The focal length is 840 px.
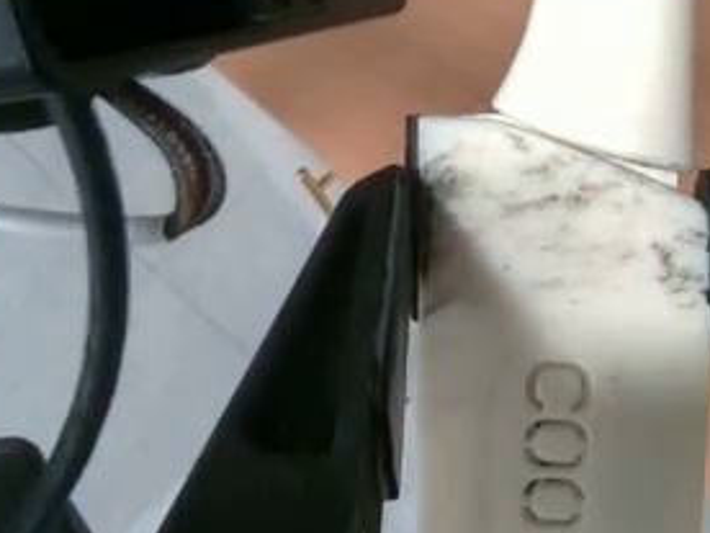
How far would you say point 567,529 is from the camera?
0.446ft

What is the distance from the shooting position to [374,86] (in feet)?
2.279

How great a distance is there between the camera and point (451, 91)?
0.651 metres

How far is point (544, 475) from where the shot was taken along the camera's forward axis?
0.133 m
